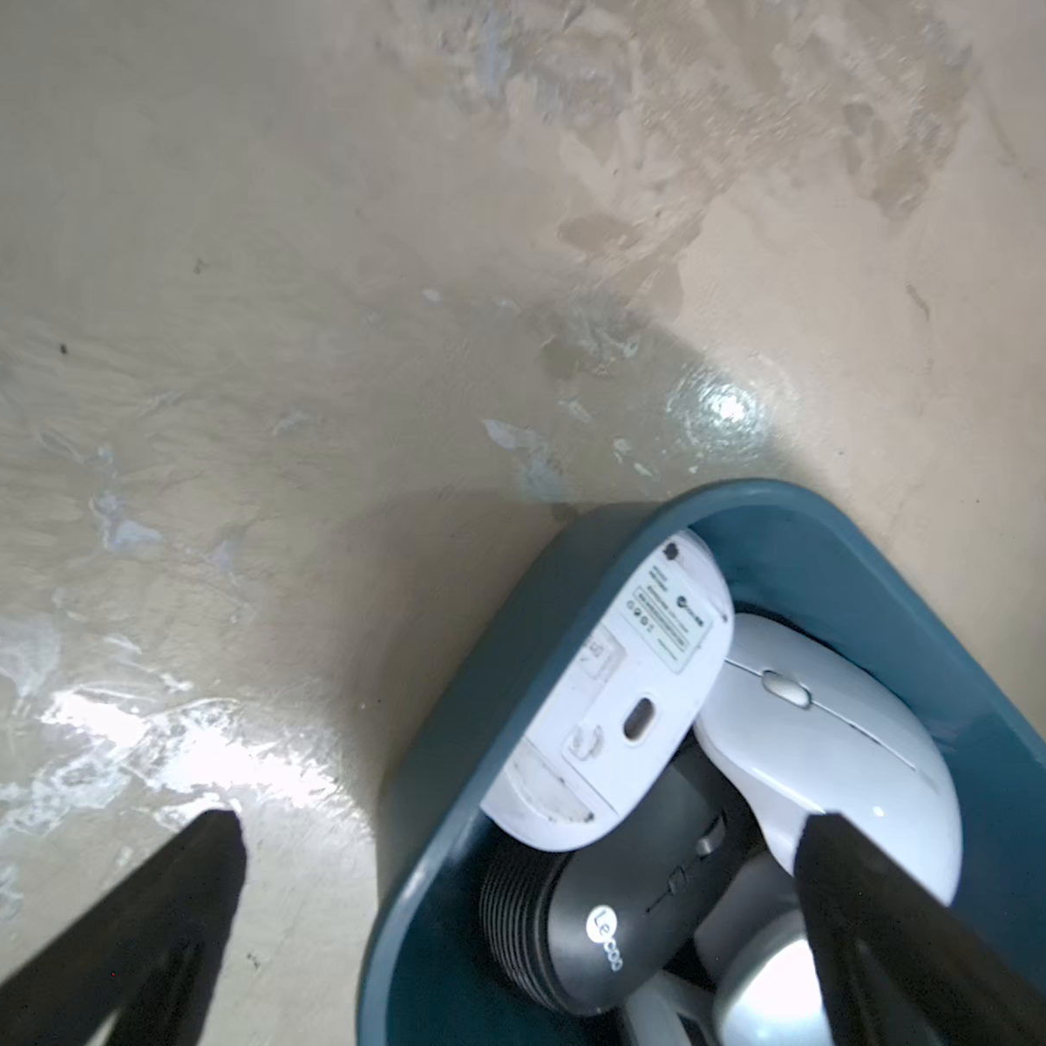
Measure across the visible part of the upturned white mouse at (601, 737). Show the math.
Physical size ≈ 9.0 cm
Edges: (530, 846), (716, 564)
Apparent size = √((716 − 530)² + (846 − 564)²) = 338 px
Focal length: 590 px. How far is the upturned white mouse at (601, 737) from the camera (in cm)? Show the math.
Distance = focal length × physical size ÷ apparent size = 590 × 9.0 ÷ 338 = 15.7 cm
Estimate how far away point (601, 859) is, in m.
0.169
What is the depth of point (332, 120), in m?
0.154
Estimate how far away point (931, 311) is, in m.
0.236
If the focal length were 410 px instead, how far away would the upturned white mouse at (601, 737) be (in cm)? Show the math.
Distance = focal length × physical size ÷ apparent size = 410 × 9.0 ÷ 338 = 10.9 cm
